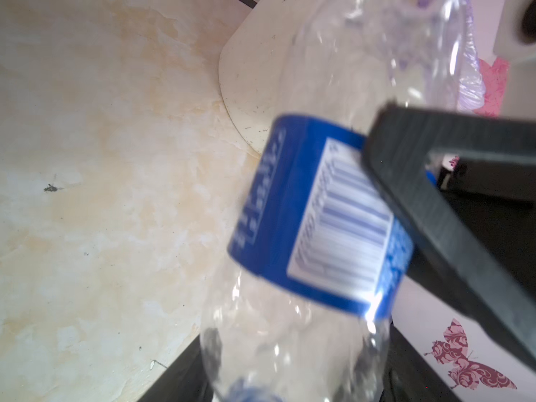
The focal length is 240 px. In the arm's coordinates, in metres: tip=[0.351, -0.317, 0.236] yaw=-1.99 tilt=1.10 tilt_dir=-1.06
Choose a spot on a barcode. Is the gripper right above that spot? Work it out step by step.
Barcode: pixel (347, 214)
Going straight down, the gripper lands at: (118, 315)
Offset right in the image: about -0.027 m, ignoring height (the point only appears right of the landing spot because of the viewpoint)
Offset up in the image: about 0.035 m
Image right, in the arm's axes = (cos(yaw), sin(yaw)) = (cos(-1.99), sin(-1.99)) = (-0.407, -0.913)
Image up, in the arm's axes = (-sin(yaw), cos(yaw)) = (0.913, -0.407)
Move = offset right * image right + offset up * image up = -0.027 * (-0.407, -0.913) + 0.035 * (0.913, -0.407) = (0.043, 0.010) m
Target = tip + move = (0.351, -0.317) + (0.043, 0.010) = (0.394, -0.307) m
Length of the move = sqrt(0.043^2 + 0.010^2) = 0.044 m
Lined up (within 0.02 m)? 0.044 >= 0.02, so no
